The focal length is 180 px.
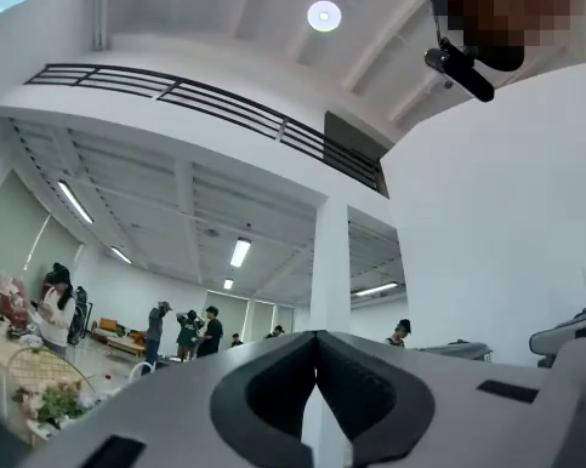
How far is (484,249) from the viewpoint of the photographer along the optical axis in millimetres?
1006

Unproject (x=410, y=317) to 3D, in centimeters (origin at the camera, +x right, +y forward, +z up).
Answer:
(113.4, 146.8, -81.5)

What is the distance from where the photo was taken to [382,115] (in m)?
4.197

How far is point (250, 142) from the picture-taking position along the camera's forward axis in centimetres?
162.2

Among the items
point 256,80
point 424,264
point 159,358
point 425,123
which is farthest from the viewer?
point 256,80

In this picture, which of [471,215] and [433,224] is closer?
[471,215]

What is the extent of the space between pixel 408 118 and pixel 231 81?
14.871ft

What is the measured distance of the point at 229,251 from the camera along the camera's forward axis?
12.175 feet

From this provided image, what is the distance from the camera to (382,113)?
4221 millimetres

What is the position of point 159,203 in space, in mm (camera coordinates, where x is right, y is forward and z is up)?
(-2051, 2524, 481)

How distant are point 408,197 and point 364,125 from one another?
7.366 feet

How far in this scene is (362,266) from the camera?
143.84 inches

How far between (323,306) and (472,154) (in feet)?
6.660

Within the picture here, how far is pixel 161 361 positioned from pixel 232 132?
3.364 metres

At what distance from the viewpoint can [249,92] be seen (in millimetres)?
2480

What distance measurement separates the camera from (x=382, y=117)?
4.151m

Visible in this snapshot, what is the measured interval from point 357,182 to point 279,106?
1.870 meters

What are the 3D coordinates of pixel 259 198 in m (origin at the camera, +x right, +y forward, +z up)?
(-0.421, 2.244, 0.442)

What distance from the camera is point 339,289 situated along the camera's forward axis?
128.0cm

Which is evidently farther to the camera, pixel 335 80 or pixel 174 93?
pixel 335 80

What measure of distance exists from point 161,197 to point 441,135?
3.816 metres

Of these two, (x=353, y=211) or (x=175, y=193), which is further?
(x=175, y=193)

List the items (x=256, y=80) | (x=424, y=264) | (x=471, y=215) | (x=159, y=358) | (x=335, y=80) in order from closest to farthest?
(x=471, y=215)
(x=424, y=264)
(x=159, y=358)
(x=256, y=80)
(x=335, y=80)
